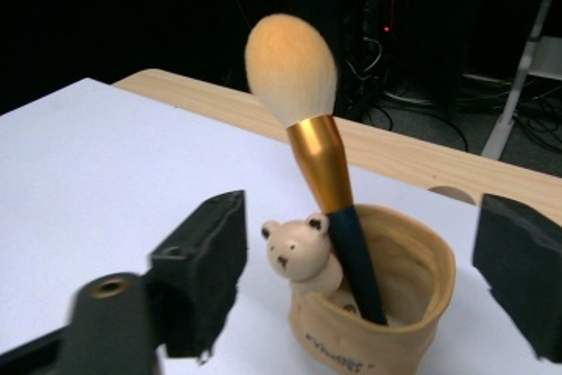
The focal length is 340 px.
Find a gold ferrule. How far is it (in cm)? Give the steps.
Position in the image: (314, 138)
Opposite edges: (308, 118), (339, 210)
Span in pixels = sqrt((339 - 308)^2 + (210 - 118)^2) = 97 px
Actual span: about 4.6 cm
Depth = focal length * actual span / span in pixels = 340 * 4.6 / 97 = 16.1 cm
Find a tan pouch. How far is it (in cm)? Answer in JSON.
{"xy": [358, 347], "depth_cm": 15.0}
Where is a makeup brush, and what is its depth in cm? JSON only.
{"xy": [289, 63], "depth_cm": 15.0}
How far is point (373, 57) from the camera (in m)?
1.528
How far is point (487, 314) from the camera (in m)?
0.213
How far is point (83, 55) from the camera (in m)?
0.822
